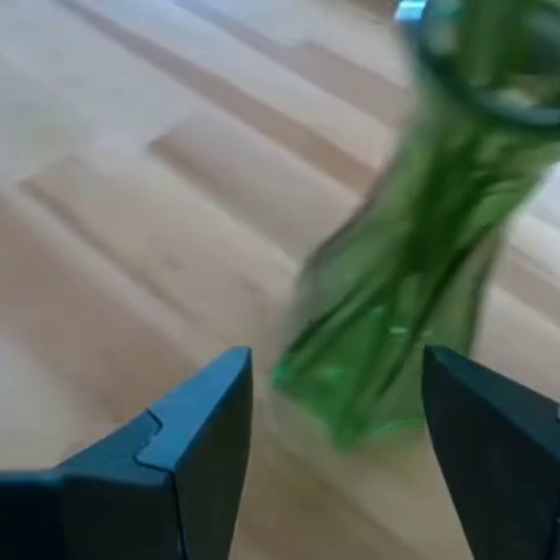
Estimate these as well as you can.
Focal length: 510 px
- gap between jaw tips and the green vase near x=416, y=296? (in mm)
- 38 millimetres
